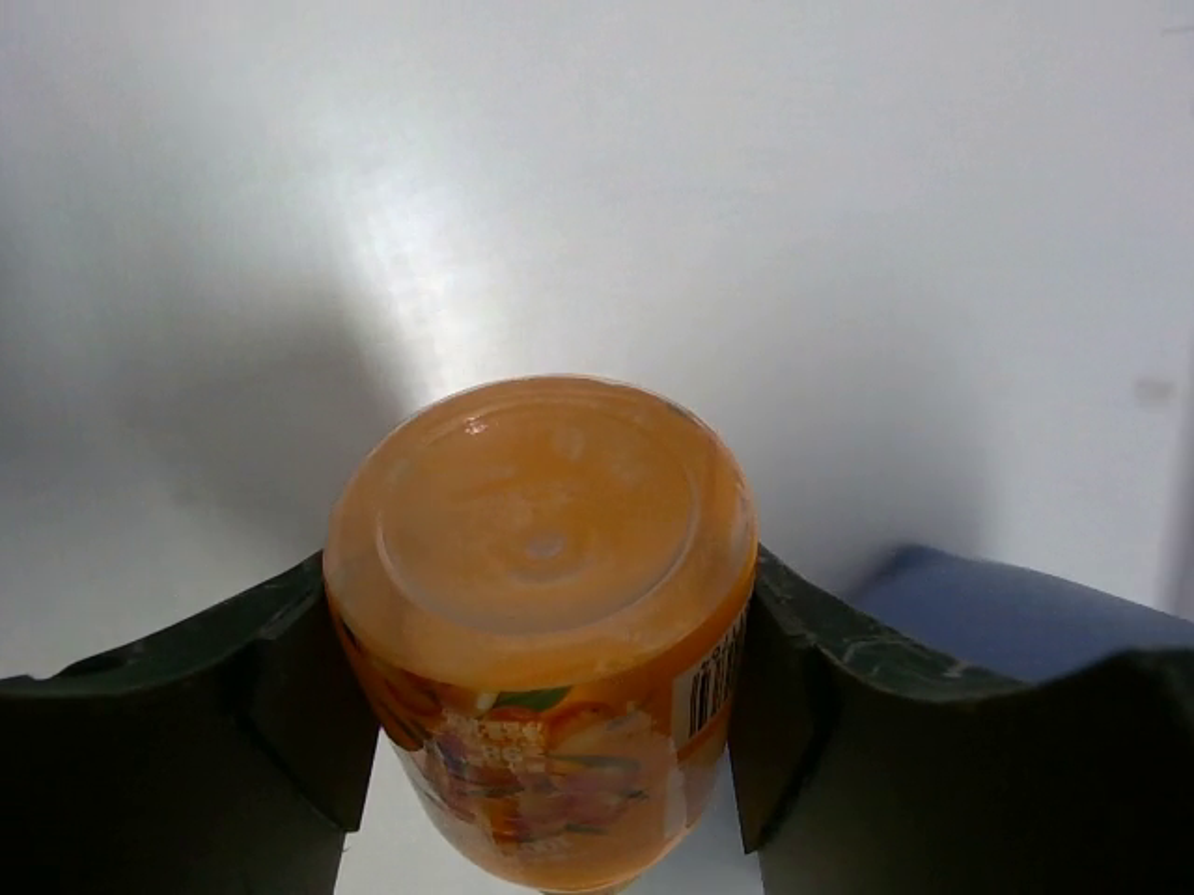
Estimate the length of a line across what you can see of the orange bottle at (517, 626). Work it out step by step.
True span ≈ 6.0 cm
Endpoints: (328, 595), (737, 664)
Apparent span = √((737 − 328)² + (664 − 595)²) = 415 px
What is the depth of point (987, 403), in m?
0.376
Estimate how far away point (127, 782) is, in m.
0.060
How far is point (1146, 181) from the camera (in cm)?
39.4
